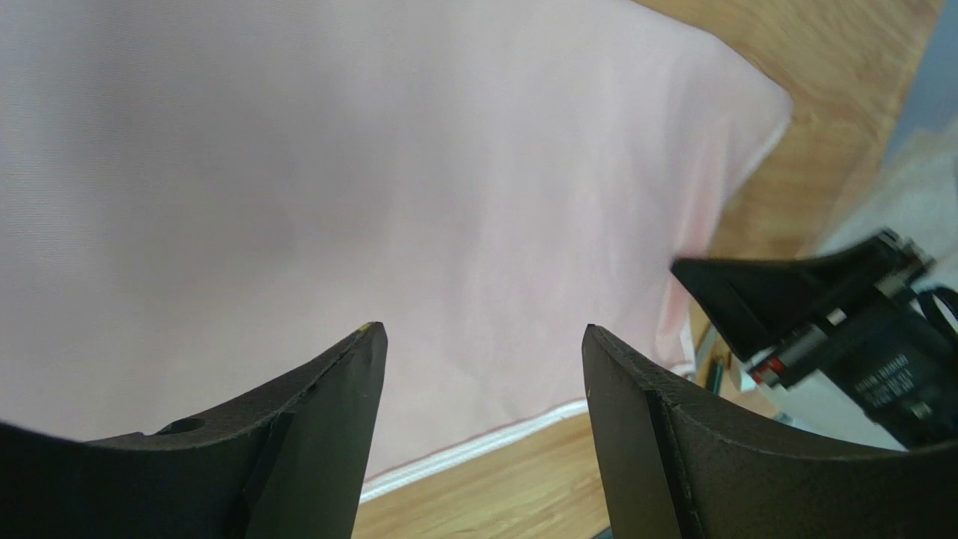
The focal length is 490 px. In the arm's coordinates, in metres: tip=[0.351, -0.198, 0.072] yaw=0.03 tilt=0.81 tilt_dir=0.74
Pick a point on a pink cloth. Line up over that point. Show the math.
Pink cloth: pixel (301, 167)
Spot straight below the gripper: (382, 271)
Error right in the picture ≈ -0.028 m
Error up in the picture ≈ 0.045 m
Picture right, in the arm's axes = (cos(yaw), sin(yaw)) = (cos(0.03), sin(0.03)) = (1.000, 0.030)
Picture up, in the arm's axes = (-sin(yaw), cos(yaw)) = (-0.030, 1.000)
Move = error right × picture right + error up × picture up = -0.028 × (1.000, 0.030) + 0.045 × (-0.030, 1.000) = (-0.029, 0.044) m
Goal = tip + move = (0.351, -0.198) + (-0.029, 0.044) = (0.322, -0.154) m
Distance to move = √((-0.029)² + 0.044²) = 0.053 m
Lined up before moving (within 0.02 m)? 0.053 ≥ 0.02, so no
